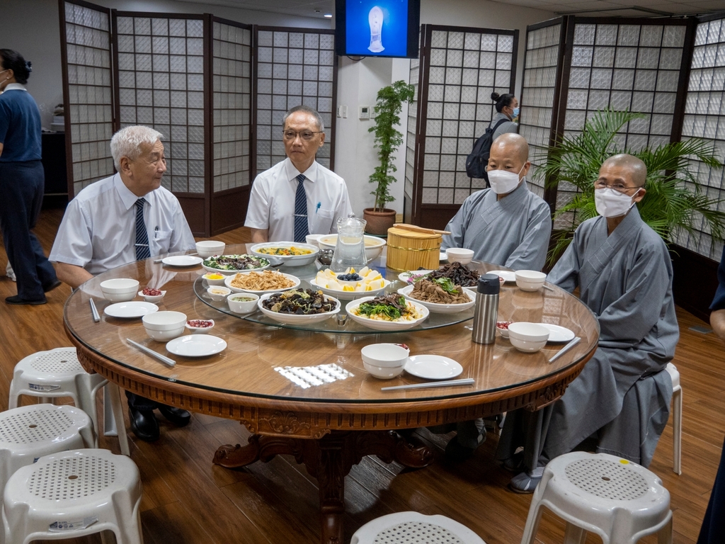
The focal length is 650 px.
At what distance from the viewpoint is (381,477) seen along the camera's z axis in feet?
8.71

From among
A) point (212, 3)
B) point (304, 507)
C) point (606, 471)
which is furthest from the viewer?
point (212, 3)

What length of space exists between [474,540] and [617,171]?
5.89 feet

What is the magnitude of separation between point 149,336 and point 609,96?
16.8 feet

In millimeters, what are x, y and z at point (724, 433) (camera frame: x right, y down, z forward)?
(1720, 768, 3080)

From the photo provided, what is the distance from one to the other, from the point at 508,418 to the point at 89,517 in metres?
1.61

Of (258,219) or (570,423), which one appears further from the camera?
(258,219)

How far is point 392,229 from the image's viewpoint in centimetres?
260

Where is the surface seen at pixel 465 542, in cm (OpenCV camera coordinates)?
(24, 62, 149)

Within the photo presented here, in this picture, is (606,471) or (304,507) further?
(304,507)

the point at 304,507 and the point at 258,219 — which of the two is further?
the point at 258,219

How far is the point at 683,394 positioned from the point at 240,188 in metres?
5.39

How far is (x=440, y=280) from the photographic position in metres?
2.16

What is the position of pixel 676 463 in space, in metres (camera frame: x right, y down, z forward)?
(1.34, 0.82, 2.77)

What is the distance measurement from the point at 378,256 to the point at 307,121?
889mm

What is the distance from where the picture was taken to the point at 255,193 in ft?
11.4

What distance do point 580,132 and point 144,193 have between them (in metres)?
4.32

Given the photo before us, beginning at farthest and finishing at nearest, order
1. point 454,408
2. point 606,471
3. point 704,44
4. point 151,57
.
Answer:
1. point 151,57
2. point 704,44
3. point 606,471
4. point 454,408

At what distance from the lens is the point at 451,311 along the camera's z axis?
81.2 inches

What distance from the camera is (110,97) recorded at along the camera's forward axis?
674 centimetres

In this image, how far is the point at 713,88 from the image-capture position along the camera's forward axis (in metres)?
5.15

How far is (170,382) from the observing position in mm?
1601

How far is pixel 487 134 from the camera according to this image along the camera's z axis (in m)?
6.25
